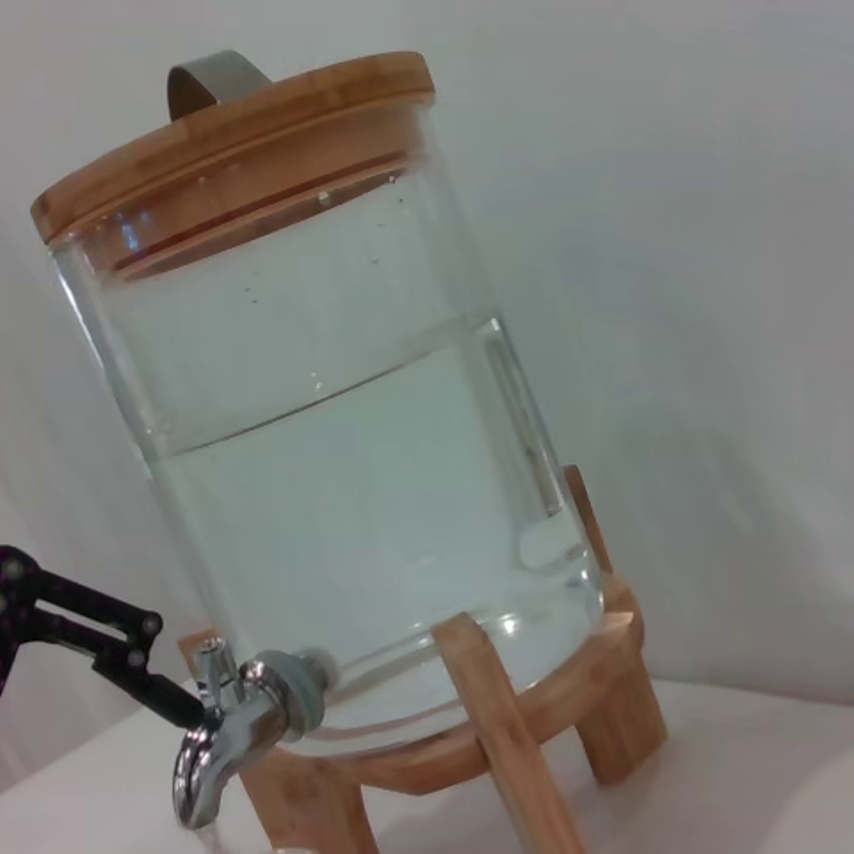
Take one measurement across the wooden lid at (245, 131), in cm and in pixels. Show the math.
Real size ≈ 14.7 cm
Opposite edges: (32, 210), (424, 65)
Apparent size = √((424 − 32)² + (210 − 65)²) = 418 px
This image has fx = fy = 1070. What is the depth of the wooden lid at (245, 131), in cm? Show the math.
Depth = focal length × real size ÷ apparent size = 1070 × 14.7 ÷ 418 = 37.6 cm
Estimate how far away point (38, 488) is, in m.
1.173
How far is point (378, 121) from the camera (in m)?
0.371
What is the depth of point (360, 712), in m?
0.401
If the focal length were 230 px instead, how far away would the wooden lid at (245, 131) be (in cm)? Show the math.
Depth = focal length × real size ÷ apparent size = 230 × 14.7 ÷ 418 = 8.1 cm
